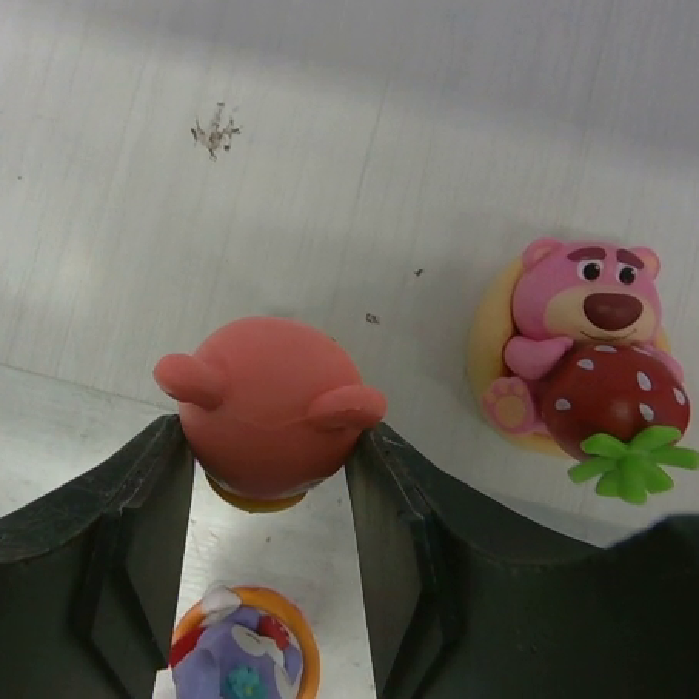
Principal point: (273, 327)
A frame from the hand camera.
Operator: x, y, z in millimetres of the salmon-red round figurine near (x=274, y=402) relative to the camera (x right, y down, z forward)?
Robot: [0, 14, 117]
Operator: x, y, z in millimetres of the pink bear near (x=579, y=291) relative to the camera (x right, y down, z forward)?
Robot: [77, -9, 151]
